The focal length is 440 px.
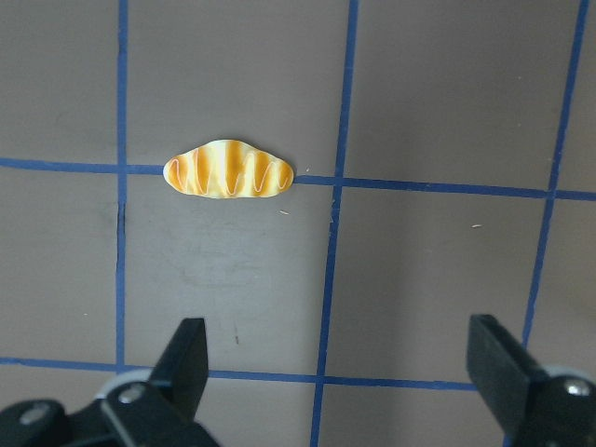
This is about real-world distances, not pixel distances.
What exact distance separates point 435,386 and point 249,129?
379 mm

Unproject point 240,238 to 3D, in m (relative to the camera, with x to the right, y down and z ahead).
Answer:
(-0.074, 0.019, 0.499)

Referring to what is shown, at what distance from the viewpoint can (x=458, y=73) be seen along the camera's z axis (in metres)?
0.47

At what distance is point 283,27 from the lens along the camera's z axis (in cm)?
45.8

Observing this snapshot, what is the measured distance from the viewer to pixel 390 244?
19.71 inches

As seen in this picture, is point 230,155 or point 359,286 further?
point 359,286

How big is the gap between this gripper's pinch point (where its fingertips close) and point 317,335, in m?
0.37

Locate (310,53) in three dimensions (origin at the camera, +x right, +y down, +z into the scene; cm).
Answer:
(0.5, -17.9, 46.3)

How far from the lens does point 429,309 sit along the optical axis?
515 millimetres

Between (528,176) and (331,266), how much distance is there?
0.799ft

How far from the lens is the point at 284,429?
0.54 metres

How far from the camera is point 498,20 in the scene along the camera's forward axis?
18.00 inches

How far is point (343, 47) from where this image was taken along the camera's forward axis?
46.2 cm

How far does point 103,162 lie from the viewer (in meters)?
0.48

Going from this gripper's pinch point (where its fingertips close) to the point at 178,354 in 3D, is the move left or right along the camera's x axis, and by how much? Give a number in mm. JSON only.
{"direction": "left", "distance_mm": 46}

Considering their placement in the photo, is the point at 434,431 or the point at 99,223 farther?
the point at 434,431

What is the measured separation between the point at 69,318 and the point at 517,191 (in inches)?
21.25

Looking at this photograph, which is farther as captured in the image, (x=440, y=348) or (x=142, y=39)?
(x=440, y=348)

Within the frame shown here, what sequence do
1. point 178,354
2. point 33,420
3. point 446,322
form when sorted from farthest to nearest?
point 446,322 → point 178,354 → point 33,420

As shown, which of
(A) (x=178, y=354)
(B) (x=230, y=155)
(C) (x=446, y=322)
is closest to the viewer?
(A) (x=178, y=354)

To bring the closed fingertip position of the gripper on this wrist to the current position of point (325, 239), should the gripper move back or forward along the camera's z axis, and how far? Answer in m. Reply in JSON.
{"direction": "forward", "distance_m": 0.340}

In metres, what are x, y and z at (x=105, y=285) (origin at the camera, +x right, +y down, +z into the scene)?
(-0.233, 0.074, 0.508)

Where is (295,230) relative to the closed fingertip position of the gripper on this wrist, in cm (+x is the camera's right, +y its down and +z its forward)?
(-2.3, -2.9, 33.8)

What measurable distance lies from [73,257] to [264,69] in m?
0.30

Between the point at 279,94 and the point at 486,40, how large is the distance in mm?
227

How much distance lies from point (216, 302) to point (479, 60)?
39.7 cm

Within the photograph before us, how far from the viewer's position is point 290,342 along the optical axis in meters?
0.52
